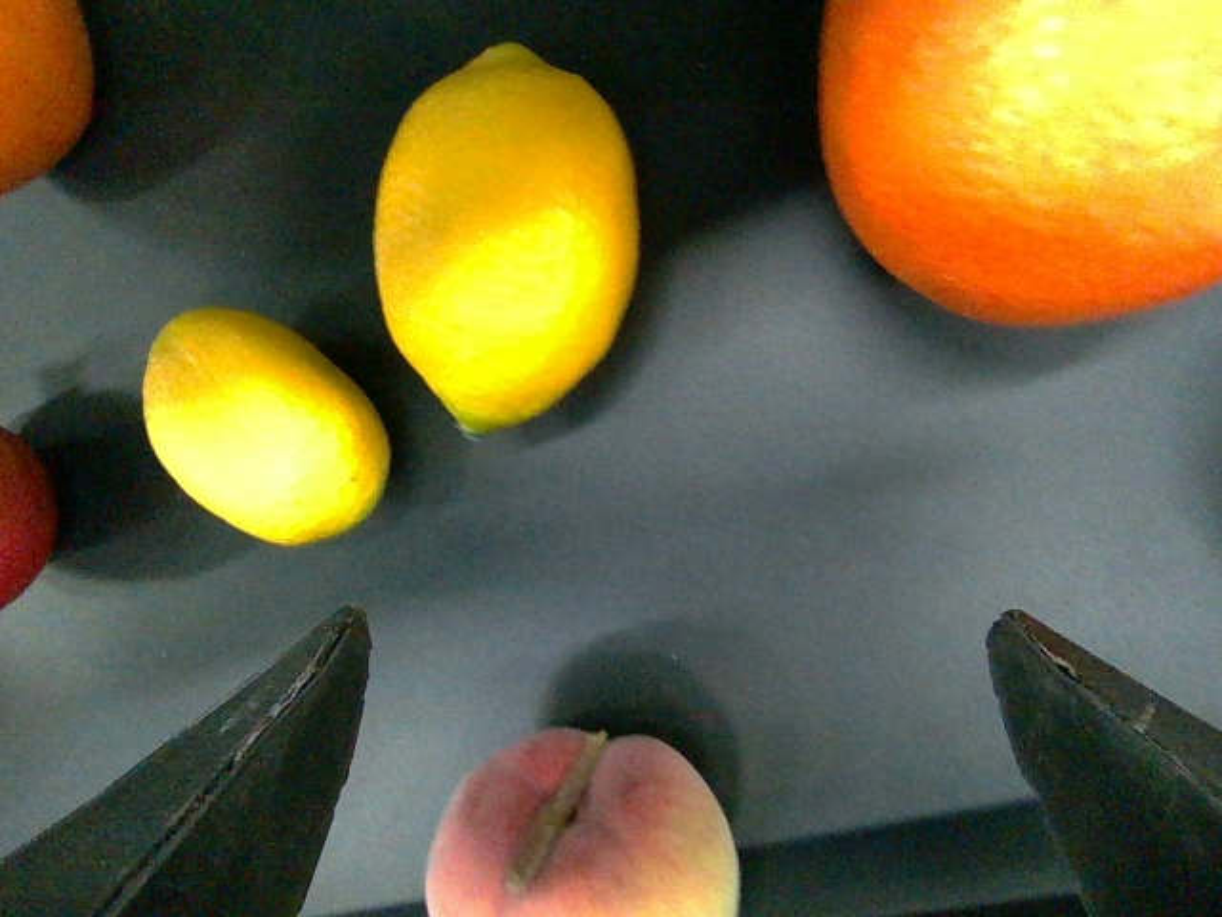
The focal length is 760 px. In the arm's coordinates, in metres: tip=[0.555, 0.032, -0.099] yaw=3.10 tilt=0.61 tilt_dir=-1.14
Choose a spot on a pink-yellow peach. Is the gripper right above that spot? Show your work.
Pink-yellow peach: pixel (583, 831)
Where the gripper would land: (762, 559)
Gap right in the picture ≈ -0.036 m
Gap up in the picture ≈ -0.064 m
Picture right, in the arm's axes = (cos(yaw), sin(yaw)) = (cos(3.10), sin(3.10)) = (-0.999, 0.042)
Picture up, in the arm's axes = (-sin(yaw), cos(yaw)) = (-0.042, -0.999)
Move = gap right × picture right + gap up × picture up = -0.036 × (-0.999, 0.042) + (-0.064) × (-0.042, -0.999) = (0.039, 0.062) m
Target = tip + move = (0.555, 0.032) + (0.039, 0.062) = (0.594, 0.094) m
Length of the move = √(0.039² + 0.062²) = 0.073 m
Lined up (within 0.02 m)? 0.073 ≥ 0.02, so no
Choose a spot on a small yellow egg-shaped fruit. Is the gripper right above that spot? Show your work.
Small yellow egg-shaped fruit: pixel (264, 426)
Where the gripper would land: (762, 559)
Gap right in the picture ≈ -0.125 m
Gap up in the picture ≈ 0.033 m
Picture right, in the arm's axes = (cos(yaw), sin(yaw)) = (cos(3.10), sin(3.10)) = (-0.999, 0.042)
Picture up, in the arm's axes = (-sin(yaw), cos(yaw)) = (-0.042, -0.999)
Move = gap right × picture right + gap up × picture up = -0.125 × (-0.999, 0.042) + 0.033 × (-0.042, -0.999) = (0.123, -0.038) m
Target = tip + move = (0.555, 0.032) + (0.123, -0.038) = (0.678, -0.006) m
Length of the move = √(0.123² + (-0.038)²) = 0.129 m
Lined up (within 0.02 m)? 0.129 ≥ 0.02, so no
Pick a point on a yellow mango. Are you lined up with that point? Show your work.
Yellow mango: pixel (506, 230)
Where the gripper would land: (762, 559)
Gap right in the picture ≈ -0.049 m
Gap up in the picture ≈ 0.073 m
Picture right, in the arm's axes = (cos(yaw), sin(yaw)) = (cos(3.10), sin(3.10)) = (-0.999, 0.042)
Picture up, in the arm's axes = (-sin(yaw), cos(yaw)) = (-0.042, -0.999)
Move = gap right × picture right + gap up × picture up = -0.049 × (-0.999, 0.042) + 0.073 × (-0.042, -0.999) = (0.046, -0.075) m
Target = tip + move = (0.555, 0.032) + (0.046, -0.075) = (0.601, -0.043) m
Length of the move = √(0.046² + (-0.075)²) = 0.088 m
Lined up (within 0.02 m)? 0.088 ≥ 0.02, so no
